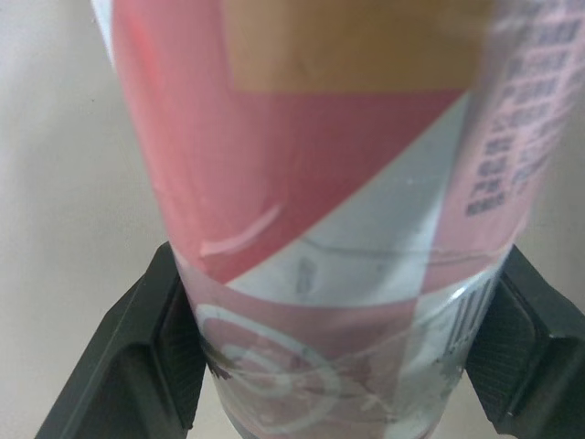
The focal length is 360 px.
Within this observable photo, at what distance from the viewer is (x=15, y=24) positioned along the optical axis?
0.419 ft

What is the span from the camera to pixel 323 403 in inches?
2.35

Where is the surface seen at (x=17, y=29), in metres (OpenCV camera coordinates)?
(-0.099, -0.068, 0.127)

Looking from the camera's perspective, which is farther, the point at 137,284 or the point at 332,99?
the point at 137,284

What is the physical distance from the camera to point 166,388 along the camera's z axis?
0.198ft

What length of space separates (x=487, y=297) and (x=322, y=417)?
0.035m

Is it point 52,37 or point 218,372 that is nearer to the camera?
point 218,372

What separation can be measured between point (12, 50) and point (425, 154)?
0.152 metres

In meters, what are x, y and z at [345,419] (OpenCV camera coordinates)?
(0.009, 0.035, 0.061)

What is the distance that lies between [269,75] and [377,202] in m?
0.022

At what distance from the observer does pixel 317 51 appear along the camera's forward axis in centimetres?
4.0

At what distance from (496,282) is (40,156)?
13.9 centimetres

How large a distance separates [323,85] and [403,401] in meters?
0.054

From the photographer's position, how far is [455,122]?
0.046 metres

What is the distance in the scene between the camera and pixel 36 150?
0.398ft

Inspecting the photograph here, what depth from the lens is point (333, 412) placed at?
0.198 ft

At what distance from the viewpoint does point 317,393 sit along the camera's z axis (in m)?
0.059

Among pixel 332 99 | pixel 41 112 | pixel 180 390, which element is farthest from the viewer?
pixel 41 112

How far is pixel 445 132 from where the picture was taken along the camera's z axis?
46mm

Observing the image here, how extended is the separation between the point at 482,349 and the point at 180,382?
0.056 m

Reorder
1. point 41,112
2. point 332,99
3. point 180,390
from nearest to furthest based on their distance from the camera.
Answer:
point 332,99, point 180,390, point 41,112

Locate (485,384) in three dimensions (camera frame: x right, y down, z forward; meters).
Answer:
(0.037, 0.032, 0.067)

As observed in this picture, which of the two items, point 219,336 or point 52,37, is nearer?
point 219,336
